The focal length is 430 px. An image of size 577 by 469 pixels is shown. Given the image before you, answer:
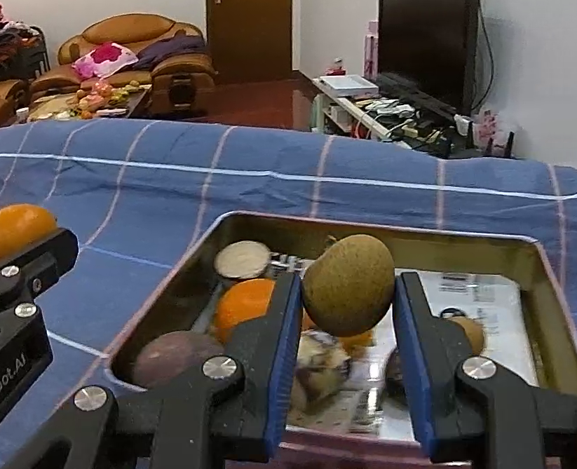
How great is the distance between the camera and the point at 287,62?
14.000ft

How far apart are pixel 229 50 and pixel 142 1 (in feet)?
3.44

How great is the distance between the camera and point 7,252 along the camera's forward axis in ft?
0.49

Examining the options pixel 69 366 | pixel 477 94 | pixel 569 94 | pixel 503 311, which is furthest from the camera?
pixel 477 94

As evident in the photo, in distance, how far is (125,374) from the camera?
0.17 metres

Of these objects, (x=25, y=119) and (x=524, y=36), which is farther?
(x=25, y=119)

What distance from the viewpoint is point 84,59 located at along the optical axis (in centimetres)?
304.6

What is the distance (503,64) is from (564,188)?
1.34 meters

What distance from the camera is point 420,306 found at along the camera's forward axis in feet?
0.33

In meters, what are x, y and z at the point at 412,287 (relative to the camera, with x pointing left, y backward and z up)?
(-0.032, -0.109, -0.014)

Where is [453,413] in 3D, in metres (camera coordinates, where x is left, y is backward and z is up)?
(-0.028, -0.069, -0.034)

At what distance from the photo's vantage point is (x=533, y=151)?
4.169 ft

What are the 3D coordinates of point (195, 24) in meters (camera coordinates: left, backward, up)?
(0.979, -3.838, 2.036)

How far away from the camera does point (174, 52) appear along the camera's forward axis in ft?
10.70

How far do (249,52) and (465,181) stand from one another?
13.993 feet

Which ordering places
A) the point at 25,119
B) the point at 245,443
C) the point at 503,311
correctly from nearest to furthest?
the point at 245,443, the point at 503,311, the point at 25,119

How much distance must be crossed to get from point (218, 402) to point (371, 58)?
2397 mm

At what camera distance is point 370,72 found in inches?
88.48

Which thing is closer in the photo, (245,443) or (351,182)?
(245,443)

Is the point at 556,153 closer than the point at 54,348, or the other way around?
the point at 54,348

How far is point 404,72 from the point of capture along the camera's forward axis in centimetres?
178.9

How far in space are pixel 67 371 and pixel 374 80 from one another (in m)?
2.25
